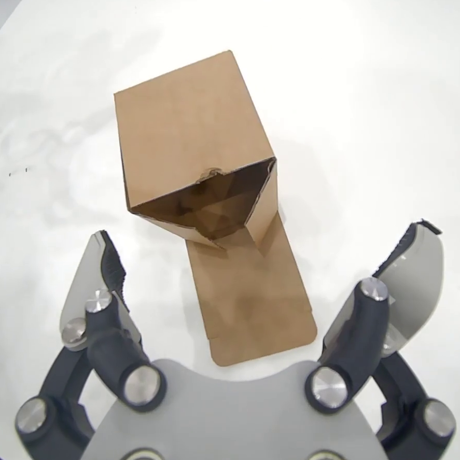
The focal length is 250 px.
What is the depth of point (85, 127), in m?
0.265
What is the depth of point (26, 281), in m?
0.227
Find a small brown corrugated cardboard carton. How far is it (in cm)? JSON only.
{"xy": [198, 159], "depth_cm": 13.0}
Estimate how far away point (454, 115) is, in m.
0.195
